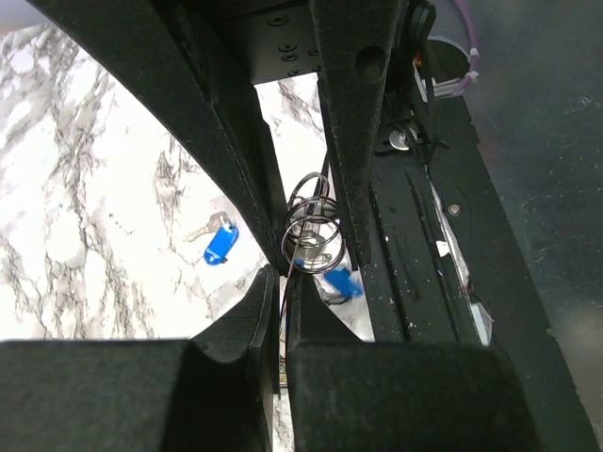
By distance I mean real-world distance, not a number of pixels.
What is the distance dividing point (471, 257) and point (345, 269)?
12.4 cm

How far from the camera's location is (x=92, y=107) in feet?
1.653

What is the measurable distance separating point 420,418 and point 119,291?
431 mm

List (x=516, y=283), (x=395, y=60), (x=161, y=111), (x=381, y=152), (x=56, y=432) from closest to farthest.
(x=56, y=432), (x=161, y=111), (x=516, y=283), (x=395, y=60), (x=381, y=152)

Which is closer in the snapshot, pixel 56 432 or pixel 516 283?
pixel 56 432

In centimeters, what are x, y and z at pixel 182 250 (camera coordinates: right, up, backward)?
(-13.5, -2.1, -40.8)

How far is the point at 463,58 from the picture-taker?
44.4cm

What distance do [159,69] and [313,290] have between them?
0.075m

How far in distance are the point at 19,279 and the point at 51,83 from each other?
11.63 inches

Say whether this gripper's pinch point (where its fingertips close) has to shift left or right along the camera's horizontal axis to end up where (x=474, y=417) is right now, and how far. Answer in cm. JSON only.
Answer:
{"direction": "right", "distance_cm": 2.1}

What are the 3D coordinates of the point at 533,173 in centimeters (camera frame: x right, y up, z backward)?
(23.8, 5.9, -38.0)

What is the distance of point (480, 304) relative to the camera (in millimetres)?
343

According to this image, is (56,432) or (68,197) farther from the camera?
(68,197)

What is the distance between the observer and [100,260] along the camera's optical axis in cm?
41.8

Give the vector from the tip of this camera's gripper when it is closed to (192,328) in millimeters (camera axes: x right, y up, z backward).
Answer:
(-107, -81, -226)

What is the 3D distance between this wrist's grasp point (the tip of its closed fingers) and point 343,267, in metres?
0.230

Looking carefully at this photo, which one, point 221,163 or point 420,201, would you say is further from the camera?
point 420,201

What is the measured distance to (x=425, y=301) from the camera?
0.354 m

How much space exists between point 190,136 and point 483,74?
439 millimetres

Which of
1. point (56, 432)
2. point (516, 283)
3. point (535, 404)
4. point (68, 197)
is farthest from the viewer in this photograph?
point (68, 197)

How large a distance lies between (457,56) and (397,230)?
0.240 m

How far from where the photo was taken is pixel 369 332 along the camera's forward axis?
35.0cm

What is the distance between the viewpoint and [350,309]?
36.0 centimetres

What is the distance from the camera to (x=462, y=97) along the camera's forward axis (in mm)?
423

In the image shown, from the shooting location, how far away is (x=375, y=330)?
1.153 ft

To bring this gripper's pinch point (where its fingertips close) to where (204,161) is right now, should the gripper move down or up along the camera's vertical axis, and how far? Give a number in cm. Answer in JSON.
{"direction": "up", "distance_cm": 3.9}

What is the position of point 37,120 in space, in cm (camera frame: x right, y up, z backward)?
(-37.5, 15.5, -51.1)
